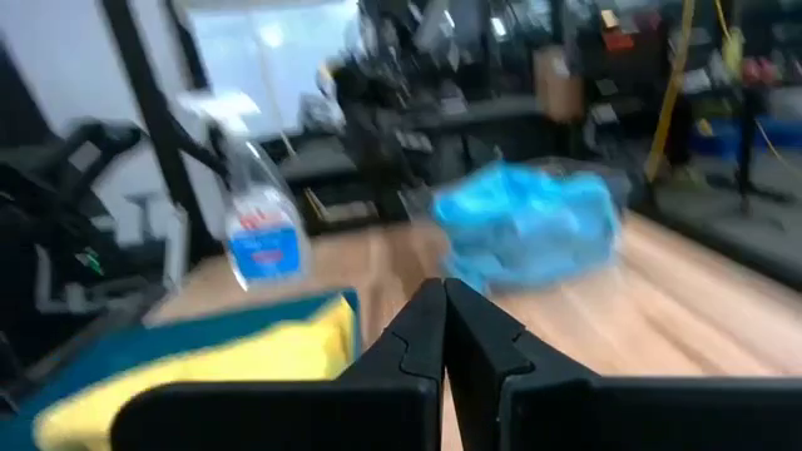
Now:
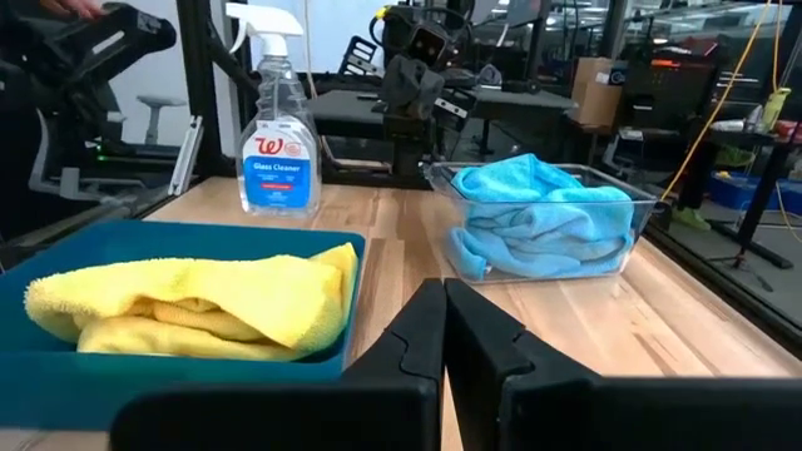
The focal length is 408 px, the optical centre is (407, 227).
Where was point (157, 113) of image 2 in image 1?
[145, 207]
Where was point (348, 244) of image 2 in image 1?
[343, 300]
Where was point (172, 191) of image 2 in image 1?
[168, 284]
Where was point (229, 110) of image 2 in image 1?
[208, 190]
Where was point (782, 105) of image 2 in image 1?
[740, 48]
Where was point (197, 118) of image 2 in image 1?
[177, 206]
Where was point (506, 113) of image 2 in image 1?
[476, 124]
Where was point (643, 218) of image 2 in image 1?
[623, 200]
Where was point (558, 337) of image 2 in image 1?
[568, 339]
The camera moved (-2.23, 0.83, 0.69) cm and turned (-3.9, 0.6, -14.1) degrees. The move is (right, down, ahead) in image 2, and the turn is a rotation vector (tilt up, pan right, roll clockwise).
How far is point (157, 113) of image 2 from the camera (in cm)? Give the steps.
In image 1: (145, 207)
Lens distortion: small
Corrected for the turn = (145, 207) rotated by (3.9, -0.6, 14.1) degrees = (152, 114)
Parallax in x = 152 - 157 = -5 px, too small to triangulate
Estimated depth: about 243.0 cm
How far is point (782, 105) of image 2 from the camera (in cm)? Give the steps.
In image 1: (740, 48)
Lens distortion: small
Corrected for the turn = (740, 48) rotated by (3.9, -0.6, 14.1) degrees = (779, 105)
Parallax in x = 779 - 782 = -3 px, too small to triangulate
Estimated depth: about 292.2 cm
